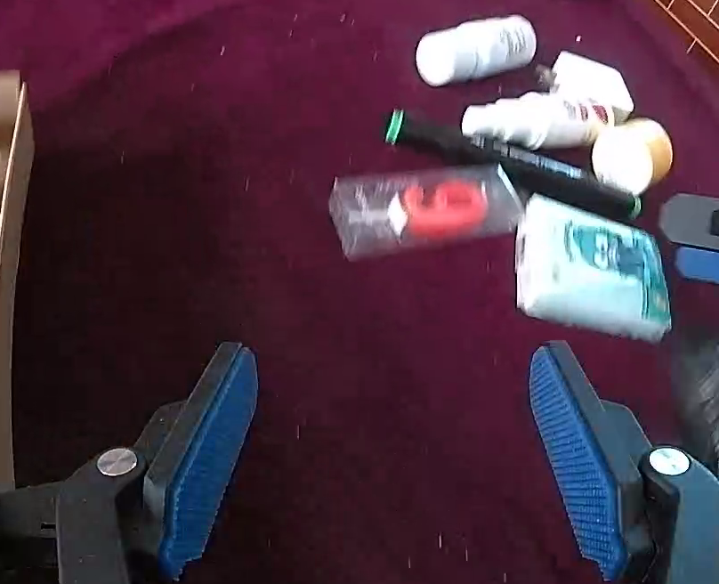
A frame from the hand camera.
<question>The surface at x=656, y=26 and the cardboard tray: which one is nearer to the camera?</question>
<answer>cardboard tray</answer>
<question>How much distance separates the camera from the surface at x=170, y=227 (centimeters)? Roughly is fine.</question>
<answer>20</answer>
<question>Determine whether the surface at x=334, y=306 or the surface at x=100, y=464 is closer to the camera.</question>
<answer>surface at x=100, y=464</answer>
